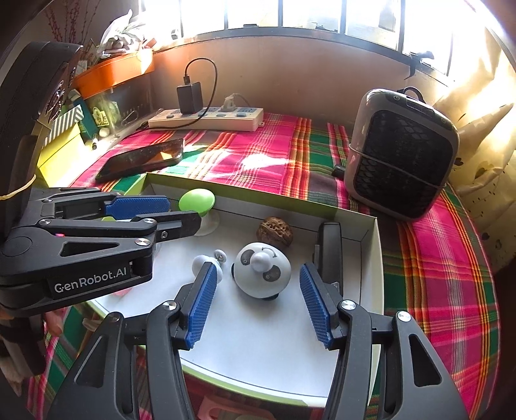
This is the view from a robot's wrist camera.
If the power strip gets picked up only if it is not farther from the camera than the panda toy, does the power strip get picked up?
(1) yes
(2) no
2
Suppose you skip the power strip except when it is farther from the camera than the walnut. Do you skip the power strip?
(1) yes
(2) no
2
